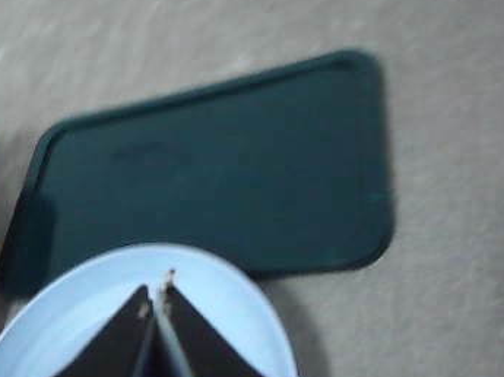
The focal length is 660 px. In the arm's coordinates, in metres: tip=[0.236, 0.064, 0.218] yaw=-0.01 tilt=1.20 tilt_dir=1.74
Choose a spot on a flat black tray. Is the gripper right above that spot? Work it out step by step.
Flat black tray: pixel (225, 168)
Where the gripper would land: below the image
Error right in the image ≈ -0.037 m
Error up in the image ≈ 0.235 m
Image right, in the arm's axes = (cos(yaw), sin(yaw)) = (cos(-0.01), sin(-0.01)) = (1.000, -0.010)
Image up, in the arm's axes = (-sin(yaw), cos(yaw)) = (0.010, 1.000)
Move = error right × image right + error up × image up = -0.037 × (1.000, -0.010) + 0.235 × (0.010, 1.000) = (-0.035, 0.235) m
Target = tip + move = (0.236, 0.064) + (-0.035, 0.235) = (0.201, 0.299) m
Length of the move = √((-0.035)² + 0.235²) = 0.238 m
Lined up (within 0.02 m)? 0.238 ≥ 0.02, so no
